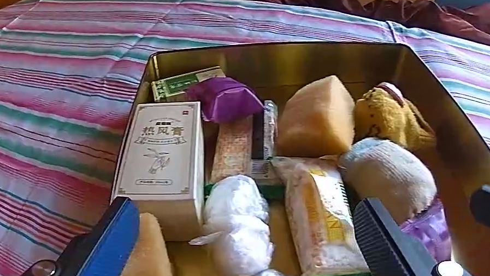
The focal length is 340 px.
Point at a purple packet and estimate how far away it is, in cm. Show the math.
Pixel: (224, 99)
Edges: (217, 77), (231, 121)
Span in pixels = √((231 − 217)² + (121 − 77)²) = 46 px
Actual span ≈ 3.9 cm
Depth = focal length × actual span ÷ span in pixels = 340 × 3.9 ÷ 46 = 28.8 cm
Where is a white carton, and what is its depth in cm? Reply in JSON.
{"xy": [160, 168], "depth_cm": 20.1}
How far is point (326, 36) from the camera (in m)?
0.441
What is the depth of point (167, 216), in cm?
18.7
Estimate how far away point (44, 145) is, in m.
0.284
